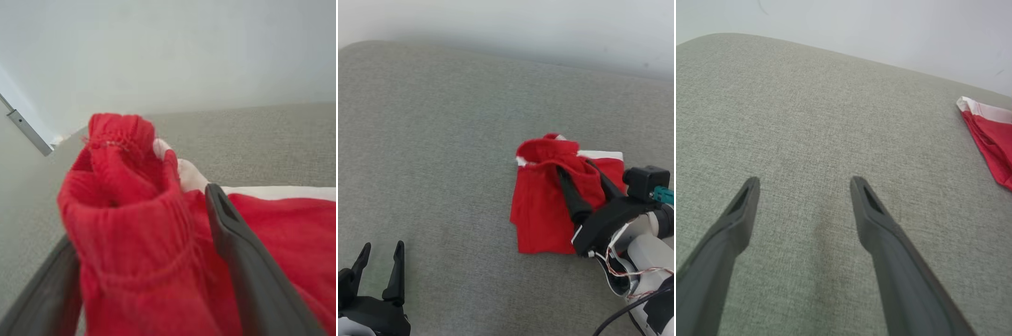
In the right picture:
(1) Tell me the distance between the camera and point (x=970, y=178). Answer in millimetres. Digits only.
Solution: 198
(2) which of point (x=818, y=257) and point (x=915, y=153) does the camera see from farther away
Solution: point (x=915, y=153)
(3) Range to point (x=757, y=169), in millimetres? Digits only.
Solution: 154
(4) Camera distance of point (x=835, y=124), in millimetres? Digits only.
Solution: 205
(5) What's the z-distance of point (x=1006, y=300) from the camera, in millimetres? Digits only.
Solution: 144
(6) Guess how far point (x=797, y=254) is from the lens. Answer in millimetres. Digits only.
Solution: 127
(7) Length of the straight line joining point (x=970, y=178) and point (x=835, y=124), in millimetres? Digits only.
Solution: 116
(8) Estimate the distance that separates point (x=797, y=254) and point (x=1006, y=300). Answer in millimetres. Digits only.
Solution: 122
